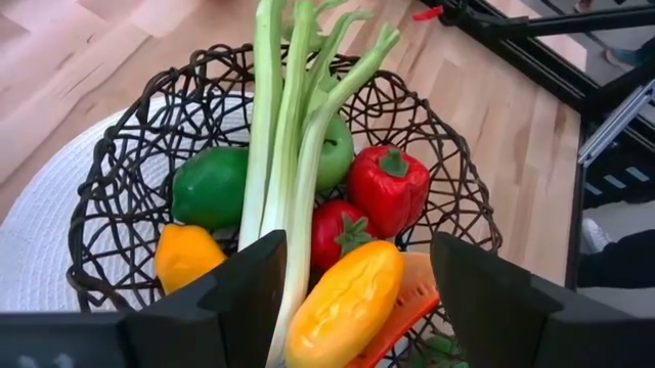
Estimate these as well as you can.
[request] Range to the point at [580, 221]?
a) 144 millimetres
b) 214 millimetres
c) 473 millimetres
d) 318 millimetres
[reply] c) 473 millimetres
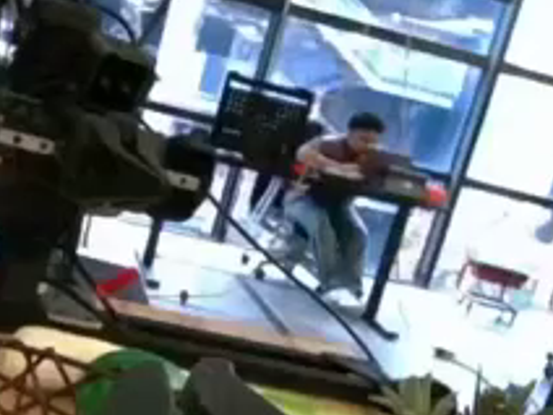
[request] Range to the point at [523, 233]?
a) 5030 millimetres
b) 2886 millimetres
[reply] a) 5030 millimetres
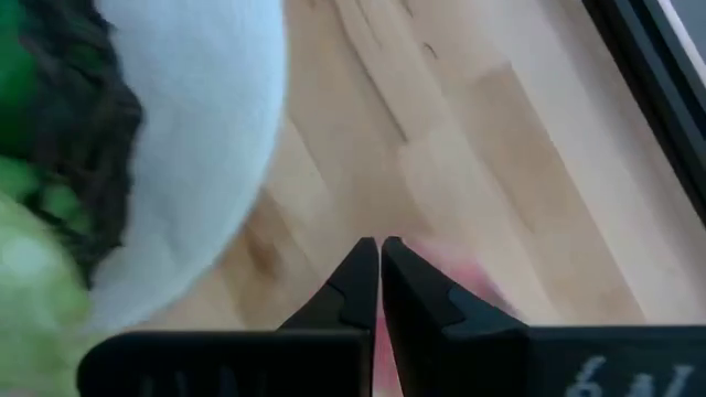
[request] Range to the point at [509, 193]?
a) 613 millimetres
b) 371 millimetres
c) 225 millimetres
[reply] c) 225 millimetres
